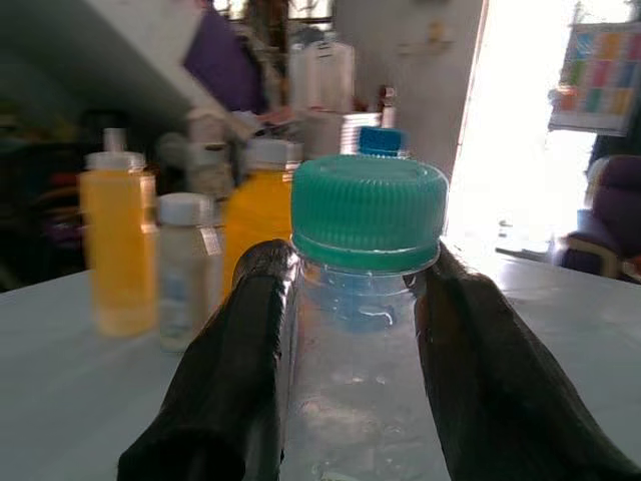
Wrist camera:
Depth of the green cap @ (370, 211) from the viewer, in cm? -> 7.3
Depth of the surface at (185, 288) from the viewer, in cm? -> 36.1
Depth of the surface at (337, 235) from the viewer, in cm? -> 7.6
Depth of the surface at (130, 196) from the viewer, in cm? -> 36.1
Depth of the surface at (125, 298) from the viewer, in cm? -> 38.5
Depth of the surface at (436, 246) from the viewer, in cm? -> 8.1
